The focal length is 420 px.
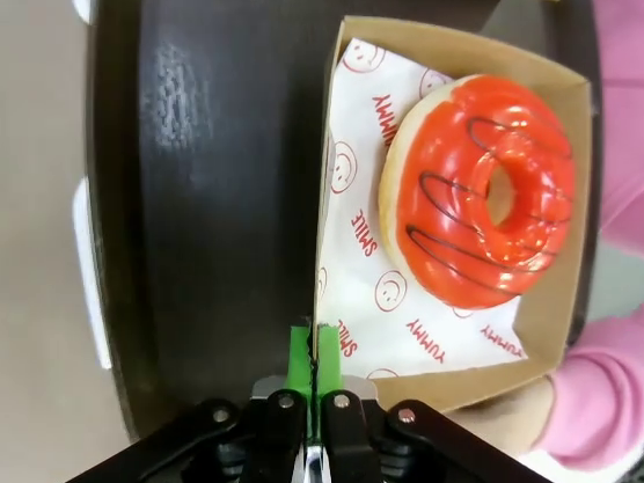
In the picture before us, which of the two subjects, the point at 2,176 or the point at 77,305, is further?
the point at 77,305

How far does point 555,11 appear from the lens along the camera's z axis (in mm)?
222

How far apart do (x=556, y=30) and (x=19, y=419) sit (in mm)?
579

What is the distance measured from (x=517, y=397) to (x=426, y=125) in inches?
6.09

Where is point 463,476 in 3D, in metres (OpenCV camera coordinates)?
(0.032, 0.053, 0.081)

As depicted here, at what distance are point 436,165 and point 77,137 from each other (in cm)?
30.4

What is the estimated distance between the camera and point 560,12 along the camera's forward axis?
0.726 feet

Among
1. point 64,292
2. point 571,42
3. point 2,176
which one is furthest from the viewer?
point 64,292

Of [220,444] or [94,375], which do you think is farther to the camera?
[94,375]

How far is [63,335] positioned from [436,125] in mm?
362

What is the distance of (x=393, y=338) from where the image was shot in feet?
0.597

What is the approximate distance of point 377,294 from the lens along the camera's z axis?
173 mm

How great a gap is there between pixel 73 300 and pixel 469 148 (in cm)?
34.6

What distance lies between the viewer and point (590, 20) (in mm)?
220

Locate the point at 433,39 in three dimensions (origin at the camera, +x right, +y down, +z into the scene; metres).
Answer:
(0.046, -0.081, 0.152)

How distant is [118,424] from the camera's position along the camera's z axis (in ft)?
1.202

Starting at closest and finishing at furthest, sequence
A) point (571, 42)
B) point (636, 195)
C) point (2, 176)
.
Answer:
point (571, 42), point (2, 176), point (636, 195)

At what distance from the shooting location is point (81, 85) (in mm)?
301

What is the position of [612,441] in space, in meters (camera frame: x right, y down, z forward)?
(0.186, 0.127, 0.200)

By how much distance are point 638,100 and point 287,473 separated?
49.6 centimetres

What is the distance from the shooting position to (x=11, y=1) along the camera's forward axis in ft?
0.836

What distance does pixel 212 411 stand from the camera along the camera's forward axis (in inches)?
3.86

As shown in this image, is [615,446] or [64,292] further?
[64,292]
